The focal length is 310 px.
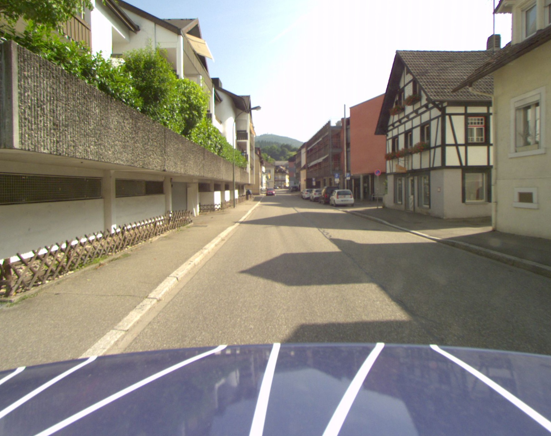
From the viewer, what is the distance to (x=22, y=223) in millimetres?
6081

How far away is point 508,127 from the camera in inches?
364

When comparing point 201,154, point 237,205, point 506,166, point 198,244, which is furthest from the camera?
point 237,205

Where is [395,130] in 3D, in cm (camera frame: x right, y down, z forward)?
(778, -565, 1926)

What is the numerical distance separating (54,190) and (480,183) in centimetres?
1673

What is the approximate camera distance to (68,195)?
7.48m

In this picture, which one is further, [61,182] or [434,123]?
[434,123]

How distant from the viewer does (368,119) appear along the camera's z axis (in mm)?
30925

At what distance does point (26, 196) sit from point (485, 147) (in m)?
16.5

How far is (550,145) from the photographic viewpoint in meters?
7.88

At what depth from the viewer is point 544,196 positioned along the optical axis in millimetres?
8169

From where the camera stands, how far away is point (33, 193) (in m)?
6.40

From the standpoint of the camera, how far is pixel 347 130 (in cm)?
3890

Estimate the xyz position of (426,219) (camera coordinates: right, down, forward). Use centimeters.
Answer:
(751, 2, 1525)

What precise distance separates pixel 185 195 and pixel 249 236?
28.3 ft

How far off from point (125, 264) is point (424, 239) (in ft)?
30.1

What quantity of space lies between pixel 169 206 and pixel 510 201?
1286 centimetres

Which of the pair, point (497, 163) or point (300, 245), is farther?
point (497, 163)

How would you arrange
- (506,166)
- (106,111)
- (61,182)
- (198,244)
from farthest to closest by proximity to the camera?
(506,166), (198,244), (61,182), (106,111)

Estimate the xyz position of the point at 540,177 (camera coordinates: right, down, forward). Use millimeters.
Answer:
(7243, -1128, 8251)

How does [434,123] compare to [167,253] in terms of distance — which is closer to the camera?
[167,253]

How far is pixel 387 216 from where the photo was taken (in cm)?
1718

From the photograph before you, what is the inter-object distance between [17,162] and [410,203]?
18.2 m
